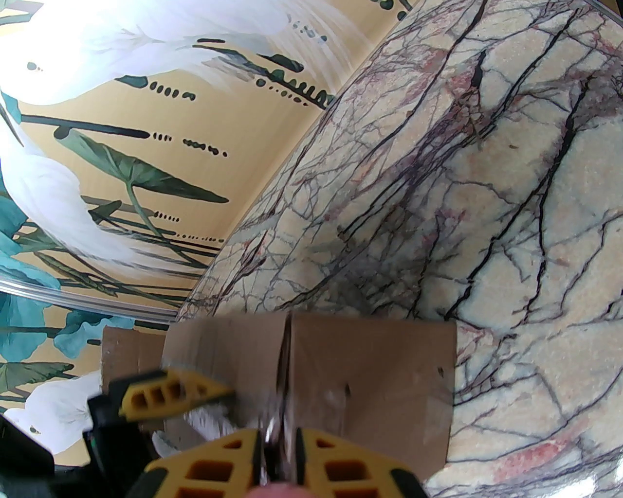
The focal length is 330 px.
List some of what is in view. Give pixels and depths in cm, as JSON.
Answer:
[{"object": "box", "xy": [370, 384], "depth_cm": 16.4}, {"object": "blade", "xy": [273, 433], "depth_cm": 13.7}]

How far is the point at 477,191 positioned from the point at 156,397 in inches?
11.10

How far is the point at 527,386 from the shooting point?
0.534ft

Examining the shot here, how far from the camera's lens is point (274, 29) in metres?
0.366

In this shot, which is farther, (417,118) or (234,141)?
(234,141)

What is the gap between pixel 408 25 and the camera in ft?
1.059

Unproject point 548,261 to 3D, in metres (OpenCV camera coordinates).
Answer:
(0.192, 0.007, 0.171)

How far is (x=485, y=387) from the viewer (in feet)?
0.636

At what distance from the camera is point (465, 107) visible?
25.0 centimetres

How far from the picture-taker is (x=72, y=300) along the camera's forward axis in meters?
0.818

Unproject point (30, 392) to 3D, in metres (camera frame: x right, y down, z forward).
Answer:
(-0.681, 0.383, 0.613)

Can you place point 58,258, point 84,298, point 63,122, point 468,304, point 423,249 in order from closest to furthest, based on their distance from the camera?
point 468,304 < point 423,249 < point 63,122 < point 58,258 < point 84,298

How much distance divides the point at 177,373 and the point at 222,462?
11.6 cm

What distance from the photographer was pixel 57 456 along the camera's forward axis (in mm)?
553

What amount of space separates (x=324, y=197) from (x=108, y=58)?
14.63 inches

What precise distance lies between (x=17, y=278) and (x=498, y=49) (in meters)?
1.147

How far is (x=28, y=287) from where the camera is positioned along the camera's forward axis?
2.428 ft

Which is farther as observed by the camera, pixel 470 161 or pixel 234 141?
pixel 234 141
